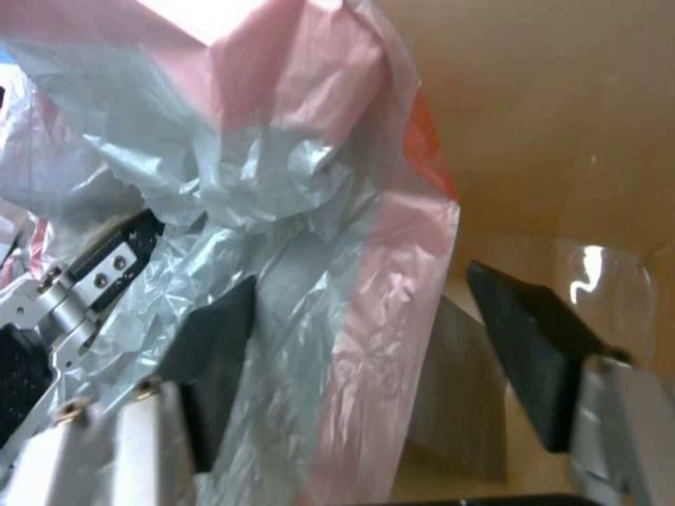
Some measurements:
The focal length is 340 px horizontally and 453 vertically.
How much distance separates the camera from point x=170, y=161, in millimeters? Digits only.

124

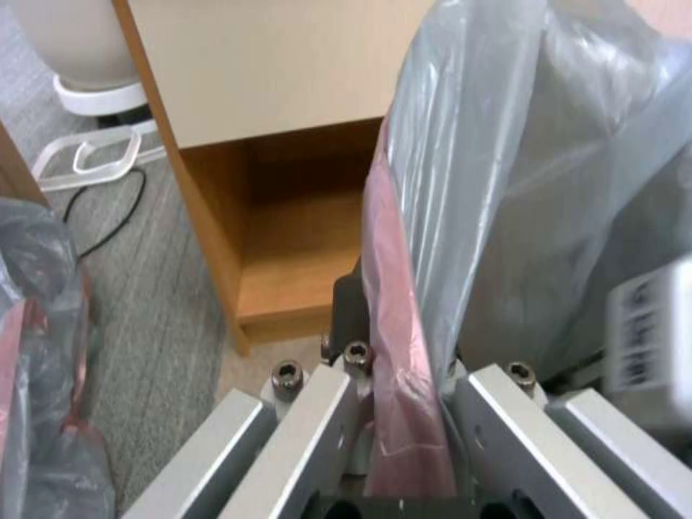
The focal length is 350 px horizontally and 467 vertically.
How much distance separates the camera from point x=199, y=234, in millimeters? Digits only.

412

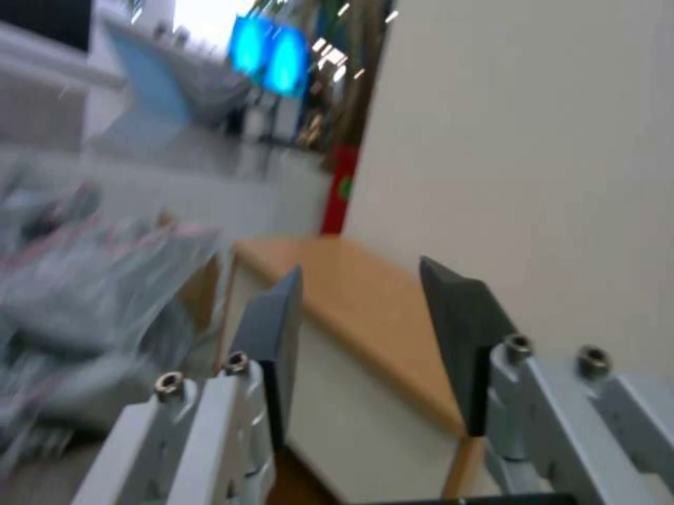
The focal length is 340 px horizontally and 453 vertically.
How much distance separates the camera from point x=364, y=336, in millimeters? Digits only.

429

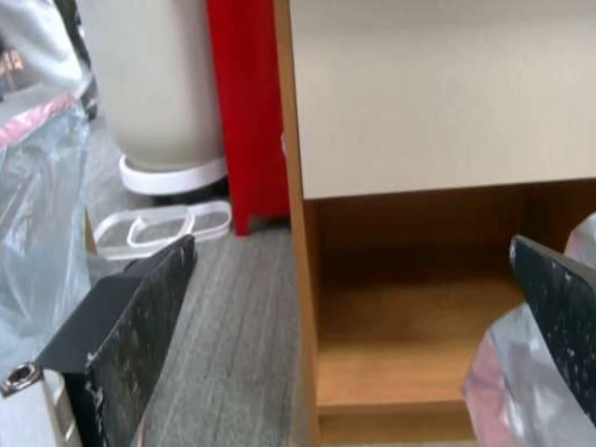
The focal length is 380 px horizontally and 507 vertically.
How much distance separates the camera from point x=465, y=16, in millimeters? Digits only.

295

